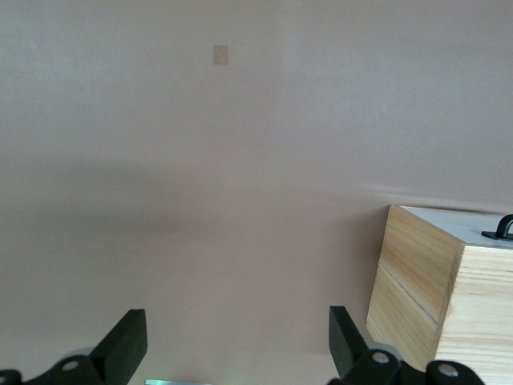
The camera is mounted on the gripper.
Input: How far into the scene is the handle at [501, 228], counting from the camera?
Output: The camera is separated from the handle at [501, 228] by 42.2 cm.
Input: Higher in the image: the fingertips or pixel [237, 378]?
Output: In the image, the fingertips appear higher than pixel [237, 378].
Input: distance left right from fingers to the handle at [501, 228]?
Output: For the fingers to line up with the handle at [501, 228], the hand should shift 34.2 cm to the right.
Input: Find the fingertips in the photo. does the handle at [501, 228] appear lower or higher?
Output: The handle at [501, 228] is higher in the photo.
